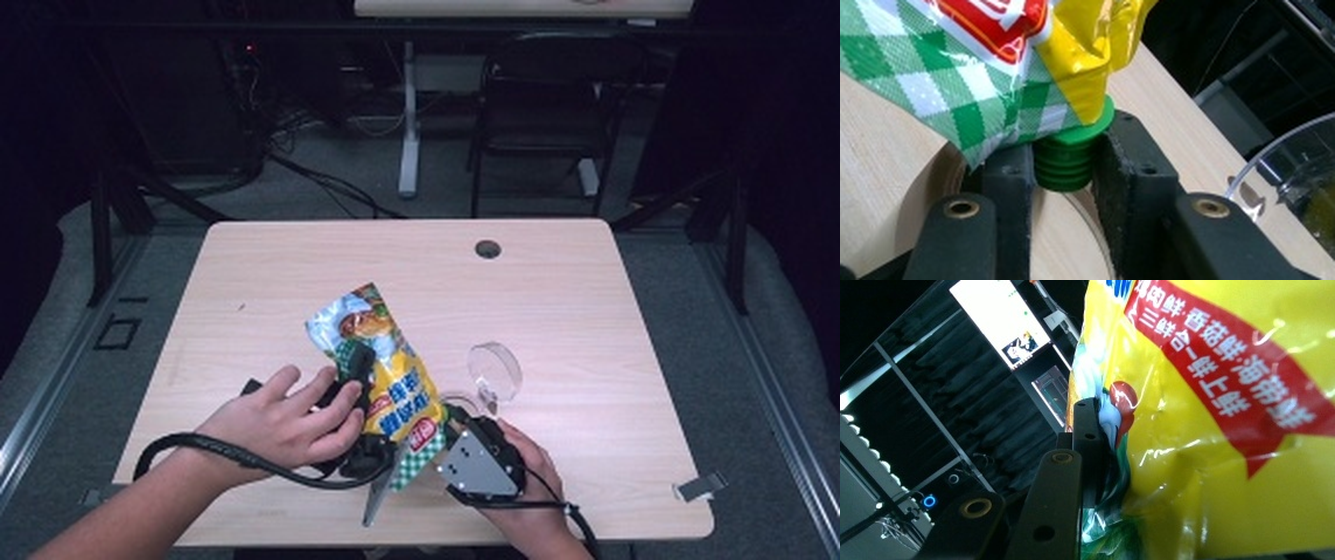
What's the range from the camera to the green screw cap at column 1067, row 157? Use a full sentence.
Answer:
Seen from the camera, the green screw cap at column 1067, row 157 lies at a depth of 10.3 cm.
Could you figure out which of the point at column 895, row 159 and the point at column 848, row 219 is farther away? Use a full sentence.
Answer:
For the point at column 895, row 159 versus the point at column 848, row 219, the deeper object is the point at column 895, row 159.
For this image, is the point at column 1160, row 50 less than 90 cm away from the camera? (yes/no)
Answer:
No
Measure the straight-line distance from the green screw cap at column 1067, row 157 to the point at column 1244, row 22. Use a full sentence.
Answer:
The real-world distance between the green screw cap at column 1067, row 157 and the point at column 1244, row 22 is approximately 187.6 cm.
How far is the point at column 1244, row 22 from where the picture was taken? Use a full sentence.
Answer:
Looking through the camera, the point at column 1244, row 22 is about 180.3 cm away.
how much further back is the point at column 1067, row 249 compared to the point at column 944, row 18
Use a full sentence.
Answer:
Depth-wise, the point at column 1067, row 249 exceeds the point at column 944, row 18 by 19.2 cm.
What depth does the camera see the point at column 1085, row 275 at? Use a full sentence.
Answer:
Along the camera's viewing axis, the point at column 1085, row 275 is 25.1 cm out.
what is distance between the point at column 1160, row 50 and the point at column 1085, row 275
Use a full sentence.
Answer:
The Euclidean distance from the point at column 1160, row 50 to the point at column 1085, row 275 measures 185.8 cm.
